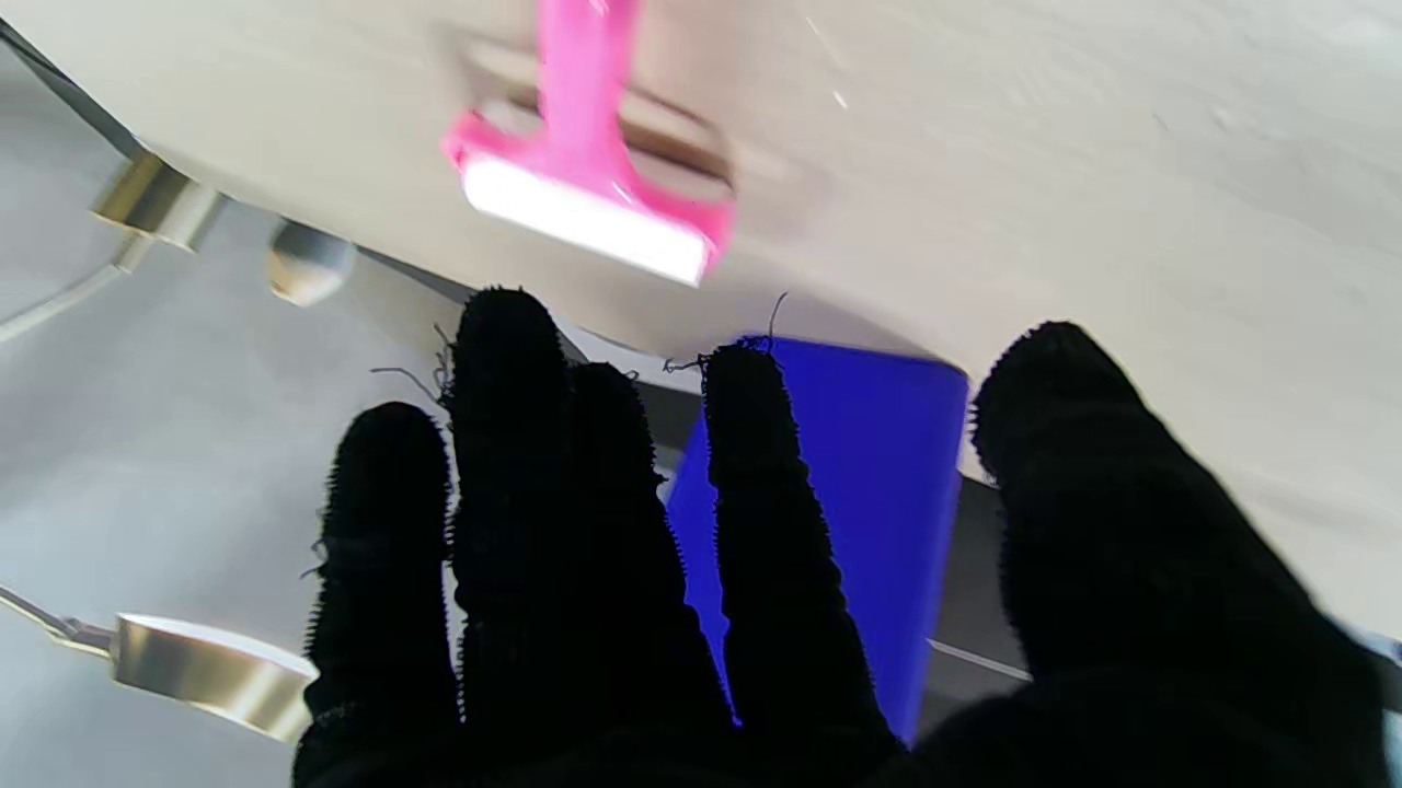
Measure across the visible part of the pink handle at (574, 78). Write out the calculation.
Actual size ~ 2.5 cm
Opposite edges: (540, 78), (628, 78)
Size in the image = 628 - 540 = 88 px
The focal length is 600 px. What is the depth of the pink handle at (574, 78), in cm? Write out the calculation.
Distance from the camera = focal length * actual size / size in the image = 600 * 2.5 / 88 = 17.0 cm
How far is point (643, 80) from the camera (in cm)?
21.4
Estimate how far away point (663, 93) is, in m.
0.216
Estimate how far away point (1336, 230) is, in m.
0.175
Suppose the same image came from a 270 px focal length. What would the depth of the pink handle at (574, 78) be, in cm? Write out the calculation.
Distance from the camera = focal length * actual size / size in the image = 270 * 2.5 / 88 = 7.7 cm
